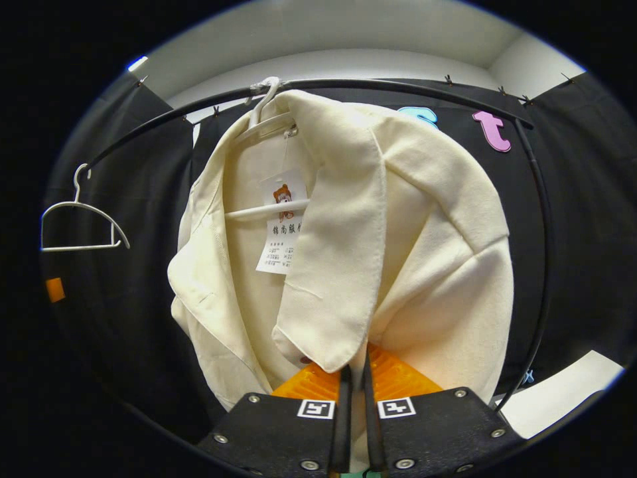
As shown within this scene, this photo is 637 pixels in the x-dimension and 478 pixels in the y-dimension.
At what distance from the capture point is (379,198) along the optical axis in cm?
8.4

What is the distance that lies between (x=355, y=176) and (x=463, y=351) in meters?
0.126

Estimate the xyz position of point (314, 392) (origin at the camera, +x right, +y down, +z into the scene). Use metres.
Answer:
(-0.006, 0.082, 0.075)

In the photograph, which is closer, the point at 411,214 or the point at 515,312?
the point at 411,214

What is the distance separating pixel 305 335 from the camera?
104 mm

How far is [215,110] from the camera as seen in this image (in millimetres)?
1040

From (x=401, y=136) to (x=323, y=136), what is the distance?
4.5 cm

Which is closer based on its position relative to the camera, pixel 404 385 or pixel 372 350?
pixel 404 385

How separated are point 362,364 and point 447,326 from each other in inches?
2.18

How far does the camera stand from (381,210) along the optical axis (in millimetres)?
83

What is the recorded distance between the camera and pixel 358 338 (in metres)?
0.083

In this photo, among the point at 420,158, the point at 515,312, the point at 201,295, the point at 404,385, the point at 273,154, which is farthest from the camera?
the point at 515,312

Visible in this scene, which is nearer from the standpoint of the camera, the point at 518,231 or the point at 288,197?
the point at 288,197

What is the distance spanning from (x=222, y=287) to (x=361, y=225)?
141 millimetres

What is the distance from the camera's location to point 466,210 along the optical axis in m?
0.085

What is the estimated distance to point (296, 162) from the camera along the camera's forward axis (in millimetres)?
162

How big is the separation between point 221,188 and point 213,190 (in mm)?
14

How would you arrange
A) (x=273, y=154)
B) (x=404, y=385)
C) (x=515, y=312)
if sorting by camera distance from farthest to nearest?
(x=515, y=312) > (x=273, y=154) > (x=404, y=385)

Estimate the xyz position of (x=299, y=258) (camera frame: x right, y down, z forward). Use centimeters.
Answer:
(-1.1, 1.2, 11.7)

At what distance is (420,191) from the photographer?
98 millimetres

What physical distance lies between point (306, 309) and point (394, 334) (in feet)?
0.195

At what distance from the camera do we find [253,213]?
0.184 m

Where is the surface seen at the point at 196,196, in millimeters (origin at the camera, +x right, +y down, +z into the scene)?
(-126, -48, 185)
